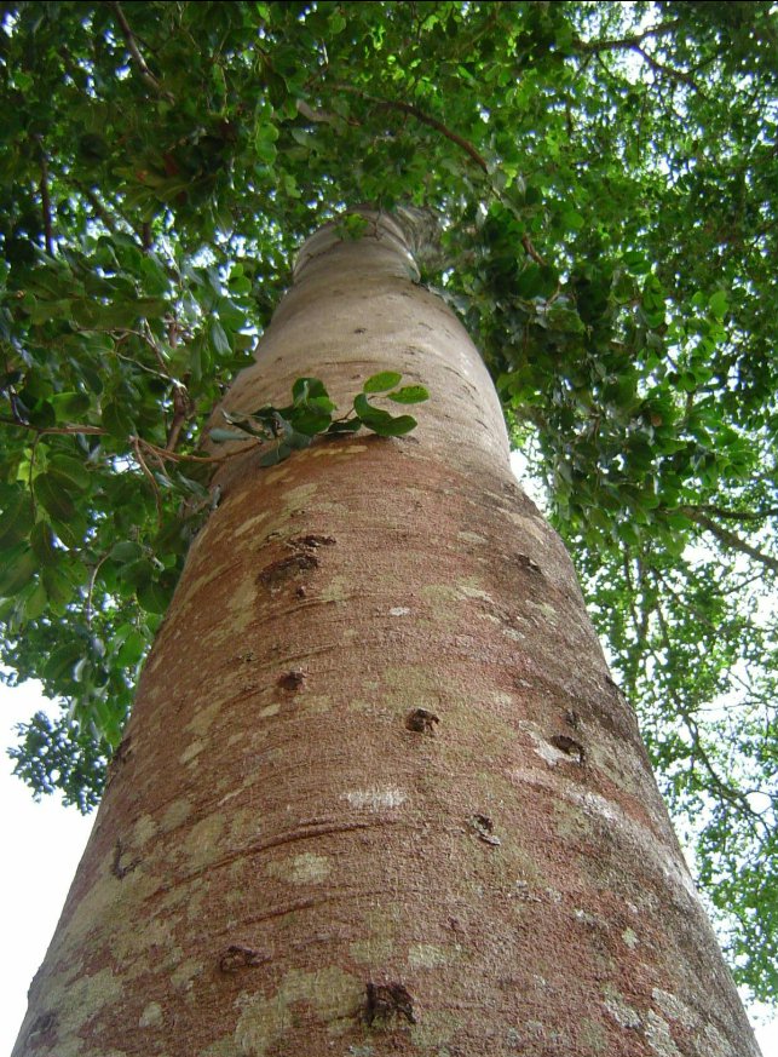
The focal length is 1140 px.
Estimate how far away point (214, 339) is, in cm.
276.1
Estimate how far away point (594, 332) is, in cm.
424.6
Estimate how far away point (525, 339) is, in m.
4.253
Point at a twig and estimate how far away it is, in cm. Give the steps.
Pixel: (45, 199)
Edge pixels: (39, 135), (50, 256)
Apparent size = sqrt((50 - 39)^2 + (256 - 135)^2) = 121 px
Actual size ≈ 40.0 cm
Distance from the camera = focal length * actual size / apparent size = 1140 * 40.0 / 121 = 376.9 cm
